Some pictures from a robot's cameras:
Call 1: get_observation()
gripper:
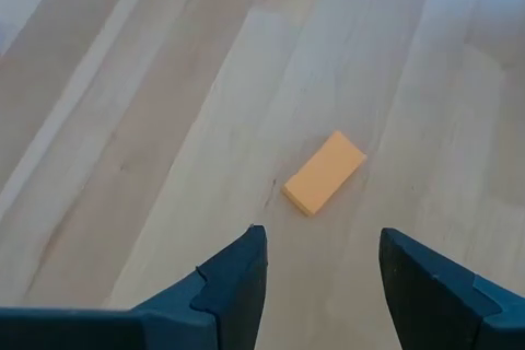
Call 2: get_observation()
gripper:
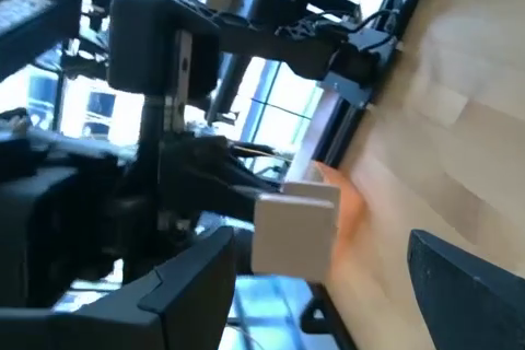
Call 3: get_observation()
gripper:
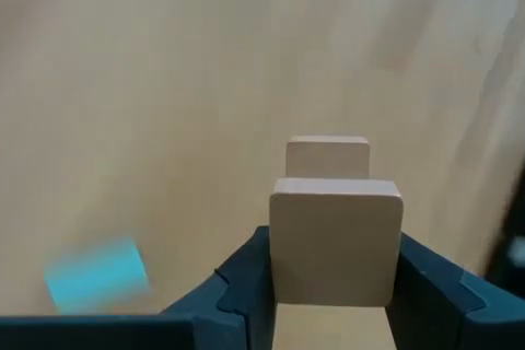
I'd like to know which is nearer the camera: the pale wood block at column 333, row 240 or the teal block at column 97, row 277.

pale wood block

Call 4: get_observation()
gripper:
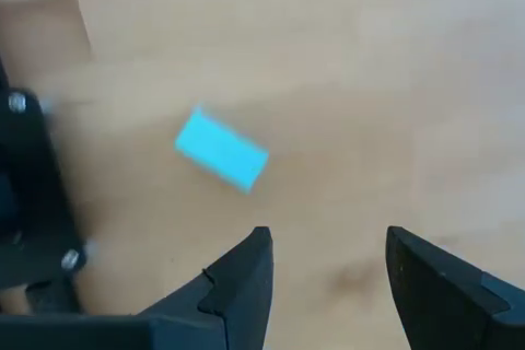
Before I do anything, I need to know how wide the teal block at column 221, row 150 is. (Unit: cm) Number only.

3.4

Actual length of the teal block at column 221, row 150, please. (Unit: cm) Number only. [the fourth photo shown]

6.3

